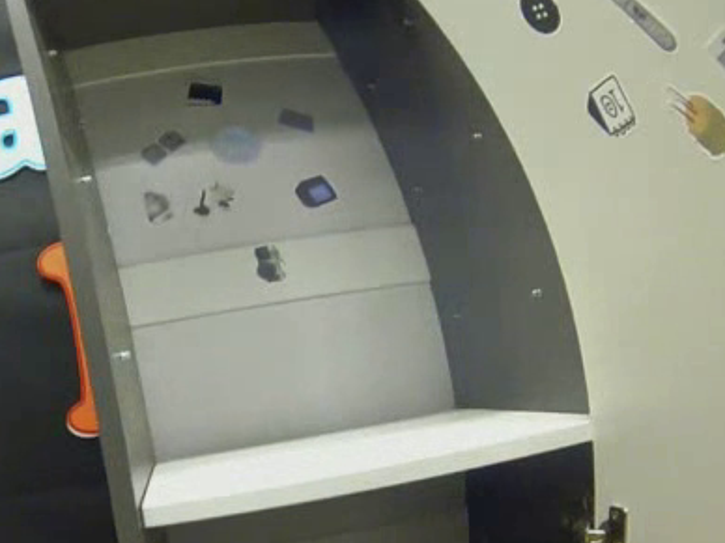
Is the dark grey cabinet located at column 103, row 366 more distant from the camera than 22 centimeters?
Yep.
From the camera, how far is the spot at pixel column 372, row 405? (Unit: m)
Around 0.668 meters.
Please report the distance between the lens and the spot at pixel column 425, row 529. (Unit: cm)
Around 62.3 centimeters.
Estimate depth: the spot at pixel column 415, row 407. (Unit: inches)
Around 26.9 inches.
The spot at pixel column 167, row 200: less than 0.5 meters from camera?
Nope.
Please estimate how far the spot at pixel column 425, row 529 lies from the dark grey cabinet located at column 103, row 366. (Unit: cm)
Around 45.6 centimeters.
